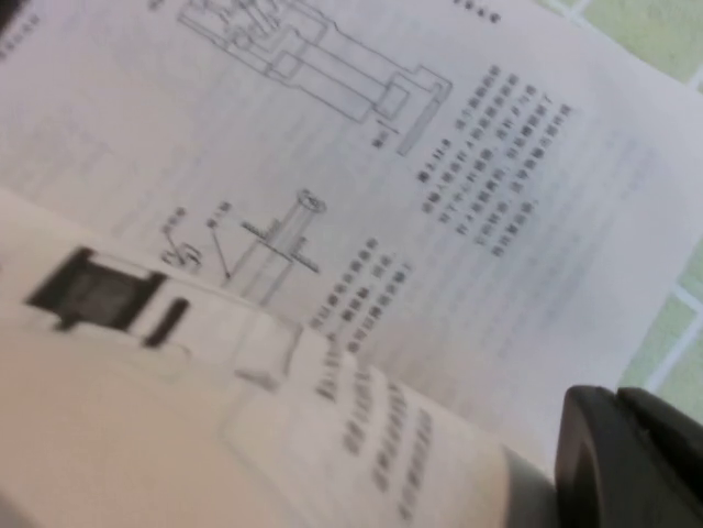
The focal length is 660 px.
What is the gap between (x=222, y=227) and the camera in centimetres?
17.5

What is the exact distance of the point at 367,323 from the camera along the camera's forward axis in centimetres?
17.0

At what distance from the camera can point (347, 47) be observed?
0.196 meters

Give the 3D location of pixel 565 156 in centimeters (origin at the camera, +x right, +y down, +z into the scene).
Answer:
(6.1, -3.3, 18.9)

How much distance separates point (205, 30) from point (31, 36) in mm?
50

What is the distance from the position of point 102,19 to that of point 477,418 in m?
0.154

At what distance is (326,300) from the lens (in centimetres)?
17.1

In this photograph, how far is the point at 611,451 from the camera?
88 mm

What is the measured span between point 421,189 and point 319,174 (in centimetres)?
2.8

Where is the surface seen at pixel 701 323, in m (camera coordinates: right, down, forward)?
(0.099, 0.014, 0.188)

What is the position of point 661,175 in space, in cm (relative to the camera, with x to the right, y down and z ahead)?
(9.1, -2.8, 19.3)

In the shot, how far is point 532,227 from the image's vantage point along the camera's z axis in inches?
7.15

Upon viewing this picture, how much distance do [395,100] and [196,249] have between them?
0.071 m

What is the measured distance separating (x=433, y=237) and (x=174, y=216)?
0.069 meters

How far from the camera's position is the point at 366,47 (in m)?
0.197

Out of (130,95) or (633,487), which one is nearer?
(633,487)

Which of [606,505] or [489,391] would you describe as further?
[489,391]

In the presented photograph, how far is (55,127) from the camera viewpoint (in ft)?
0.597

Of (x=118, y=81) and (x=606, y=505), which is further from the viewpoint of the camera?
(x=118, y=81)

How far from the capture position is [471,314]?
0.567 ft

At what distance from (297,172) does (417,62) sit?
5.1 cm
